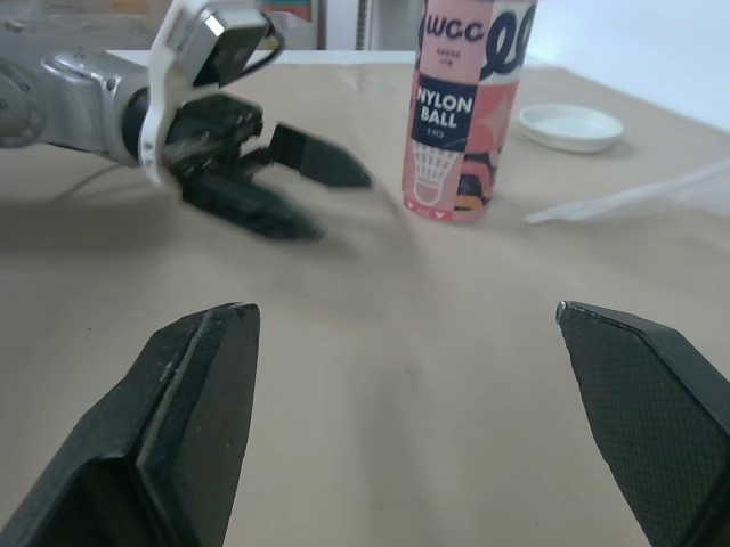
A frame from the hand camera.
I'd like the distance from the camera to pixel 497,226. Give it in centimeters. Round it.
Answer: Roughly 31 centimeters
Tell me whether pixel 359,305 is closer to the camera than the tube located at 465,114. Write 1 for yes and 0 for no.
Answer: 1
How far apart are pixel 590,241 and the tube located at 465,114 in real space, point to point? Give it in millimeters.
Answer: Roughly 120 millimeters
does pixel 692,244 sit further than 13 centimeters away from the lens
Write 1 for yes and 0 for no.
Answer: 1
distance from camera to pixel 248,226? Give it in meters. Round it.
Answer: Roughly 0.24 meters
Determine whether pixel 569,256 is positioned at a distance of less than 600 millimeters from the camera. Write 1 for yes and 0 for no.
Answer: 1
